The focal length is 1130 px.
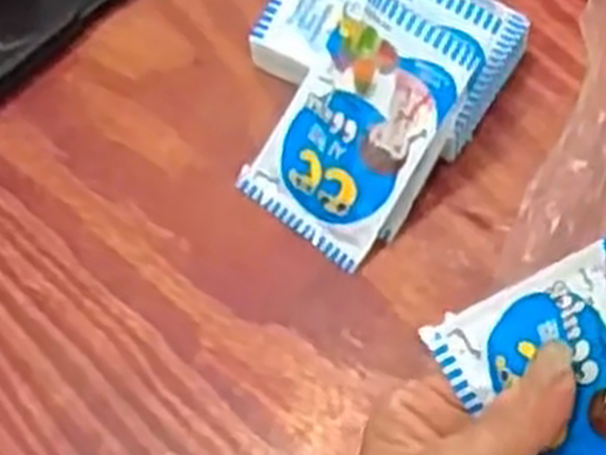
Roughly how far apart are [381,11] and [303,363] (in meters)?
0.147

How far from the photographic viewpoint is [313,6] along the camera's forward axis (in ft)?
1.677

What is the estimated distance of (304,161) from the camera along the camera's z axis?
1.604 ft

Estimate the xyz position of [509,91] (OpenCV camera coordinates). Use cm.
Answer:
(9.3, -6.2, 51.1)

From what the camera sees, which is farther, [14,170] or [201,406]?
[14,170]

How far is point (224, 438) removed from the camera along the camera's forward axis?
1.489ft

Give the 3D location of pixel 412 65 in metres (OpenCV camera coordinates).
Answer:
(0.045, -0.066, 0.463)

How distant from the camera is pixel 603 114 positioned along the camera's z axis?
1.477 ft

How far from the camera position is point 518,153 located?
49.4cm

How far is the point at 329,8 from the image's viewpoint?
50.9cm

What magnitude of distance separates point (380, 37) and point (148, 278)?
139 millimetres

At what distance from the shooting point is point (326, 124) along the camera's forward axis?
1.585ft

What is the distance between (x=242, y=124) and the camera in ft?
1.700

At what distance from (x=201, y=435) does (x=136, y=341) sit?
0.165 feet

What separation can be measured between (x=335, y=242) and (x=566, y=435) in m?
0.177

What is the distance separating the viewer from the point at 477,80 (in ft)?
1.527

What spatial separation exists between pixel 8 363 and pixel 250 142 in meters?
0.136

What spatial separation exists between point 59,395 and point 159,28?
0.178 meters

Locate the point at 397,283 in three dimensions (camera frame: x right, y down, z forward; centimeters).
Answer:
(3.9, 2.3, 47.3)
